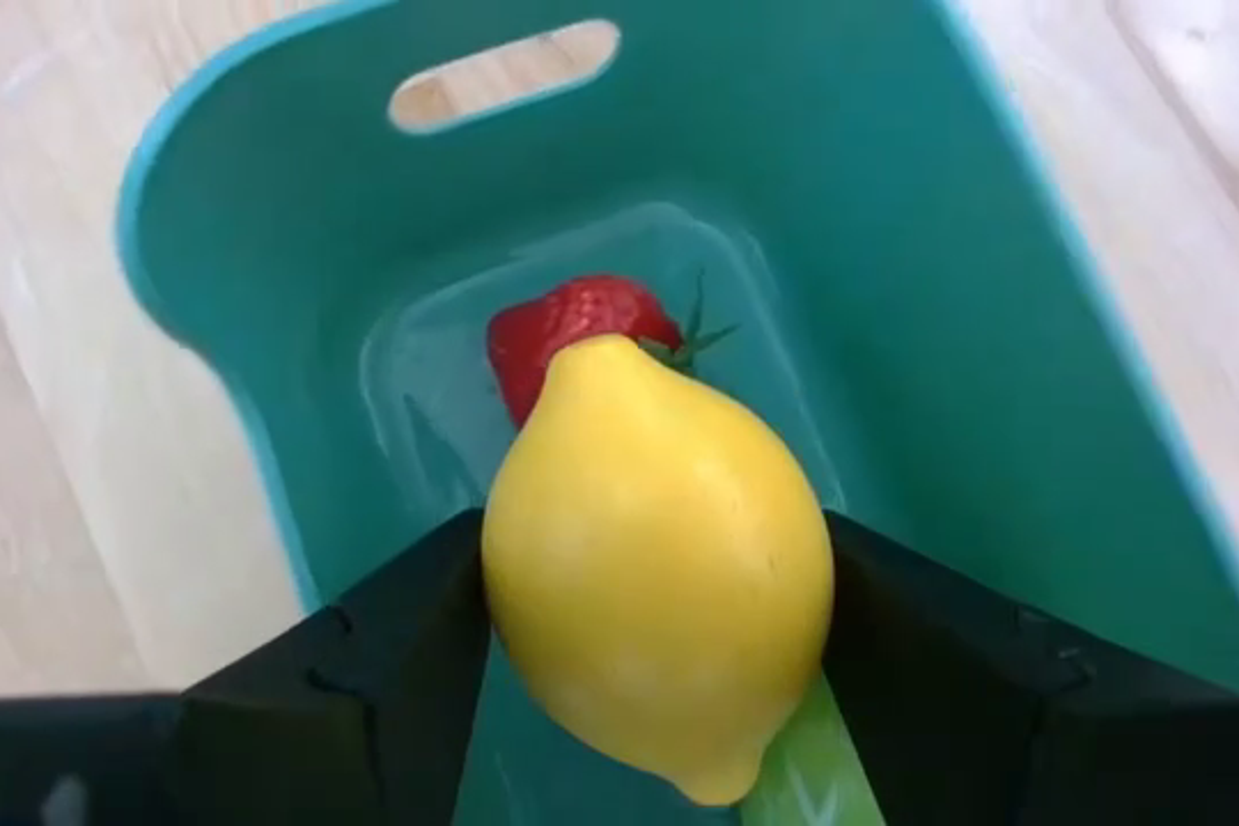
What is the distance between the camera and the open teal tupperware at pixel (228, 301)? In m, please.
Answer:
Roughly 0.104 meters
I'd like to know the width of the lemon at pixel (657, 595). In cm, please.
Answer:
Roughly 4.3 centimeters
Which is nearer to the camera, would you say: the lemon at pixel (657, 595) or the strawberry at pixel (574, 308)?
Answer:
The lemon
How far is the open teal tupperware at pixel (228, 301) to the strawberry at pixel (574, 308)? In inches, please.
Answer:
Roughly 2.1 inches
